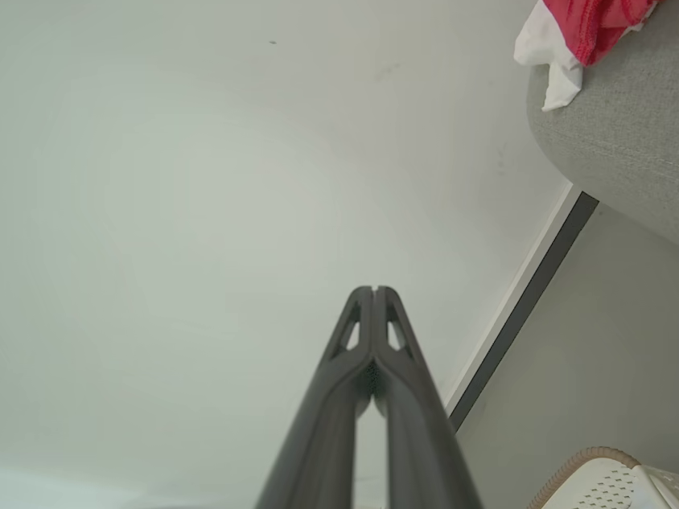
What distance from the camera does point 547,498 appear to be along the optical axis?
1.388ft

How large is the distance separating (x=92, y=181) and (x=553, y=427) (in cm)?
85.2

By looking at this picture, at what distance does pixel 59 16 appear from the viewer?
0.54 metres

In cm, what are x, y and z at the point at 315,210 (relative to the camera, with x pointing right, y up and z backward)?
(-4.0, 7.3, -66.1)

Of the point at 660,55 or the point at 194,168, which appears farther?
the point at 194,168

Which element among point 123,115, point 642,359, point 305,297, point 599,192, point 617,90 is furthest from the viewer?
point 305,297

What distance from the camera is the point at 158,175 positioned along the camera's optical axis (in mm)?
636

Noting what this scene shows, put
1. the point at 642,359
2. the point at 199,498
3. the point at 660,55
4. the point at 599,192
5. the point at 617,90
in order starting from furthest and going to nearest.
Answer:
the point at 199,498 → the point at 642,359 → the point at 599,192 → the point at 617,90 → the point at 660,55

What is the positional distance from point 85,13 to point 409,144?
0.47 m

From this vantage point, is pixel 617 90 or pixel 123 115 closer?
pixel 617 90

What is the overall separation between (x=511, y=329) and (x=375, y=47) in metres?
0.57

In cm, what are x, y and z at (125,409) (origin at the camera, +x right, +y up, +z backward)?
(-45.1, -32.8, -84.7)

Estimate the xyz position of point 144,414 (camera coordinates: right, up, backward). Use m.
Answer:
(-0.416, -0.342, -0.854)

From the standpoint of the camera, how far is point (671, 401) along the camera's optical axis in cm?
44.5

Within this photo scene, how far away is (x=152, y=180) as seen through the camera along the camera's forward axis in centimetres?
63.9

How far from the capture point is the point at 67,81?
1.898 feet

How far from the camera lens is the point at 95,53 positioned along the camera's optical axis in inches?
22.16

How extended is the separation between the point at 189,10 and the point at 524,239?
624mm

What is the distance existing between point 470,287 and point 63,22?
73.7cm

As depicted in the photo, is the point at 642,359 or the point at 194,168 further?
the point at 194,168

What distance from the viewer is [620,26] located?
0.659ft

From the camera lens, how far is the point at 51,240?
26.79 inches

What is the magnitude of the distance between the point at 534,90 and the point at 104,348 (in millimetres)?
830
